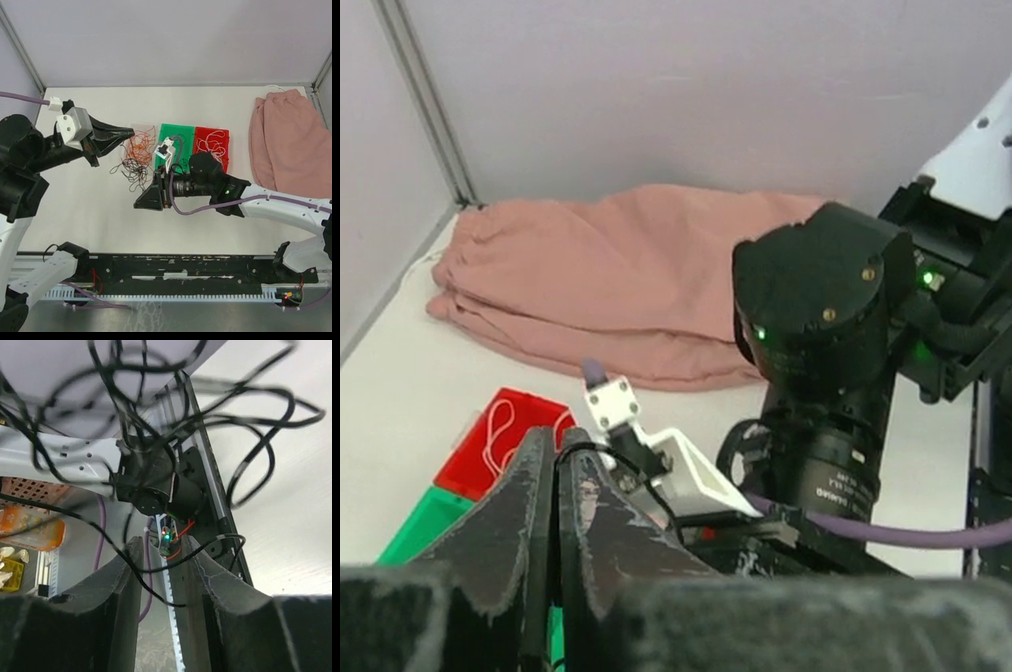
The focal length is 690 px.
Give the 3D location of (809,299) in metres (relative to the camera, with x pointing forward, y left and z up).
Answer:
(0.269, -0.048, 0.013)

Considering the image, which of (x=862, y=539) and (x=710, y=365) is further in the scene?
(x=710, y=365)

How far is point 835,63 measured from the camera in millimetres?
801

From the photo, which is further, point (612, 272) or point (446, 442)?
point (612, 272)

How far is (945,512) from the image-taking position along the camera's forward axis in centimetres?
61.3

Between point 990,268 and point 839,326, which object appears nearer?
point 839,326

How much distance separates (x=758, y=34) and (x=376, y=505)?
2.155 feet

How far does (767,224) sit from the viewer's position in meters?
0.890

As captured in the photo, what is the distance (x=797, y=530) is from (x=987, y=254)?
0.162 m

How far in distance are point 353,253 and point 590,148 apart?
1.161 ft

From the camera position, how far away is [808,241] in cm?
28.2

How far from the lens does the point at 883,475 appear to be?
2.109 ft

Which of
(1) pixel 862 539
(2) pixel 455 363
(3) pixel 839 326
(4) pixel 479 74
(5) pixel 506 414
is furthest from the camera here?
(4) pixel 479 74

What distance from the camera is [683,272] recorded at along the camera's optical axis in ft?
2.776

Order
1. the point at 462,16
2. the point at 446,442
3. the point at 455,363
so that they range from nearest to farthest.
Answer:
1. the point at 446,442
2. the point at 455,363
3. the point at 462,16

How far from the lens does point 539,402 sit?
644mm

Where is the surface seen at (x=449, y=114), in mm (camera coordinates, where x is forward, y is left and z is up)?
(979, 332, 325)

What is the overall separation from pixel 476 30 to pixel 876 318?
784 millimetres

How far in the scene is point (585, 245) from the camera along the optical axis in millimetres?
872

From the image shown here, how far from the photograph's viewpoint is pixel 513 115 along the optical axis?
0.954 meters

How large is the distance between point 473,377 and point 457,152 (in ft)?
1.386

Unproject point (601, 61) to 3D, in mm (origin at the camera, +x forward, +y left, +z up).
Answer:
(863, 95, 342)

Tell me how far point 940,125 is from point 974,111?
35mm
